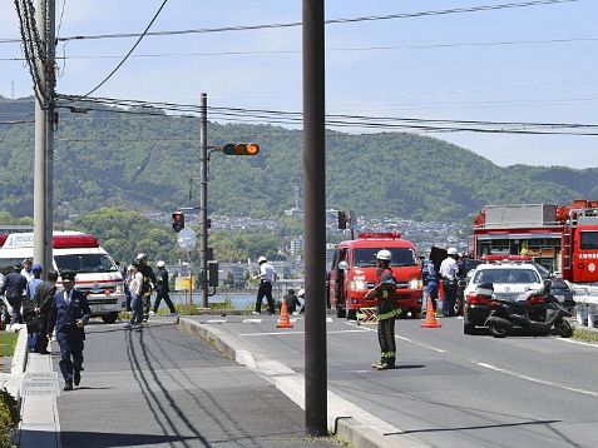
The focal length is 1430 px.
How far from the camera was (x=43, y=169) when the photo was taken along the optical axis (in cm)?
3331

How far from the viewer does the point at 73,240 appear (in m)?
43.2

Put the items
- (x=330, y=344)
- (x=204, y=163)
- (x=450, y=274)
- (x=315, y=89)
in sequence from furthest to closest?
1. (x=204, y=163)
2. (x=450, y=274)
3. (x=330, y=344)
4. (x=315, y=89)

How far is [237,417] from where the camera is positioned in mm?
16693

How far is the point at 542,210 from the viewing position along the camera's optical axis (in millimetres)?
50996

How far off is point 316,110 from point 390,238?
28.0 metres

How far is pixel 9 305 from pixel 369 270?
979 cm

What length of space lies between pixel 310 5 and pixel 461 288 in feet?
87.7

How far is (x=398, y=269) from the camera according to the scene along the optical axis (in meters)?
39.0

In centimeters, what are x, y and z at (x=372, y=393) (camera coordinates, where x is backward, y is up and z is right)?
(-1920, -228, 99)

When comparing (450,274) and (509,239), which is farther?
(509,239)

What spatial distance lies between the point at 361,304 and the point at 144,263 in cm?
595

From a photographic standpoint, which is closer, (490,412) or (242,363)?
(490,412)

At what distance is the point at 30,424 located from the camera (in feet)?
54.2

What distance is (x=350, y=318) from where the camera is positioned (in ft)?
131

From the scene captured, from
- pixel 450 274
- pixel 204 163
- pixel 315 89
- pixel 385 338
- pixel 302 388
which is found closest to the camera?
pixel 315 89

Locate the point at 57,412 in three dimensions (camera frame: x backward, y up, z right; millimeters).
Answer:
(-18030, -2367, -3034)

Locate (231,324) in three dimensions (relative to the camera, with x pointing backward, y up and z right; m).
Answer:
(-36.52, -2.57, -1.72)

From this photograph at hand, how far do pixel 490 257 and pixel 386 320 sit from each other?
94.8 feet

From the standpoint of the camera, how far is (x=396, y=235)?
42.2m

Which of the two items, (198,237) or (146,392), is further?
(198,237)

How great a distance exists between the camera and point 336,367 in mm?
24117

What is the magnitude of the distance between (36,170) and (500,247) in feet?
74.4
